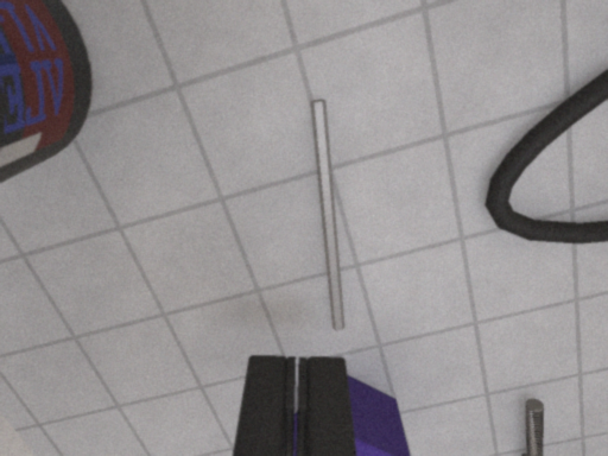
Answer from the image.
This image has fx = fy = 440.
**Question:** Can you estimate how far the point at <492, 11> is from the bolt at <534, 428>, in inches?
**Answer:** It comes to 5.5 inches.

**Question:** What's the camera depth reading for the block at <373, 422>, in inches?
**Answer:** About 5.6 inches.

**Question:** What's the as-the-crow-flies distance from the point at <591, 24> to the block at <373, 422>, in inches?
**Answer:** roughly 5.1 inches

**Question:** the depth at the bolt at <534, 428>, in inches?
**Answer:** Somewhere near 6.2 inches.

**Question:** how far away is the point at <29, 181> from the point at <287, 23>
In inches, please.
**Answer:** ~3.4 inches

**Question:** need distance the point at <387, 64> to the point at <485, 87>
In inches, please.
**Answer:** Looks like 1.1 inches.

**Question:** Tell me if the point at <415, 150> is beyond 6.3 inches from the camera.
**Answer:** no

